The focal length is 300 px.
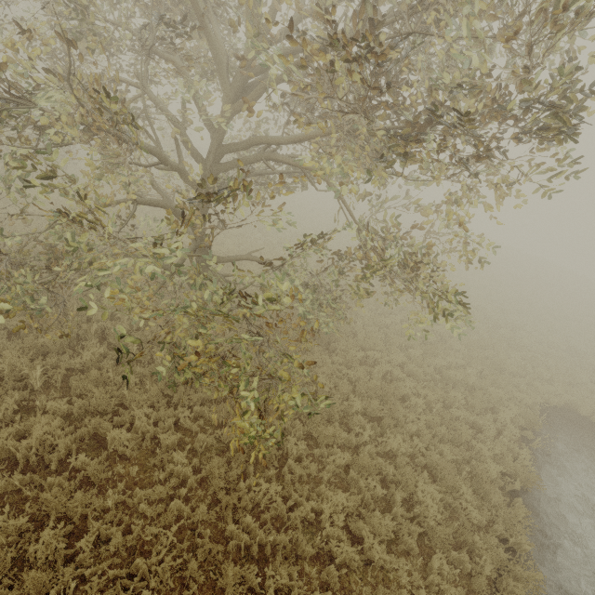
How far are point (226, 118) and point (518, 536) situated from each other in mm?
11253

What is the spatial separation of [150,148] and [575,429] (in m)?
16.4

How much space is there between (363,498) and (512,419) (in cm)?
718

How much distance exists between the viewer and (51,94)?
454 centimetres

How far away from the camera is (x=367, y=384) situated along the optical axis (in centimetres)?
960

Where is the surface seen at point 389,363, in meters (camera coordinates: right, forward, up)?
(3.29, 10.70, -2.39)

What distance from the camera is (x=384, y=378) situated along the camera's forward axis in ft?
34.3

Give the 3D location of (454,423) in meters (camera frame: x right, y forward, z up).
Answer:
(4.74, 9.00, -3.81)

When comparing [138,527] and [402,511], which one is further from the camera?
[402,511]

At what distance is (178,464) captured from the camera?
6082mm

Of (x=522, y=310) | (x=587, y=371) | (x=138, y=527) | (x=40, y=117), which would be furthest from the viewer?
(x=522, y=310)

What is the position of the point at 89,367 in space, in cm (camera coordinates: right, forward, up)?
(-505, 723, -171)

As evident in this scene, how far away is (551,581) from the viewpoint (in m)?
6.51

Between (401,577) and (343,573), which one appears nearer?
(343,573)

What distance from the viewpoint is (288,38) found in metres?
3.26

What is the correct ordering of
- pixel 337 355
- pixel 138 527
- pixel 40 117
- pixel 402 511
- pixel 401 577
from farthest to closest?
pixel 337 355 → pixel 402 511 → pixel 401 577 → pixel 138 527 → pixel 40 117

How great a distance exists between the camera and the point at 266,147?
21.3ft

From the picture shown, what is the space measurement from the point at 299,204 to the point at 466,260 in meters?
22.1

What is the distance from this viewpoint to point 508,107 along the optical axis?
3219 mm

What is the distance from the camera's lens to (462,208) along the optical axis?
3.91 metres

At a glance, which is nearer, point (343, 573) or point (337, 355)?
point (343, 573)

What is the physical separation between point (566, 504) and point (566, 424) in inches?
164
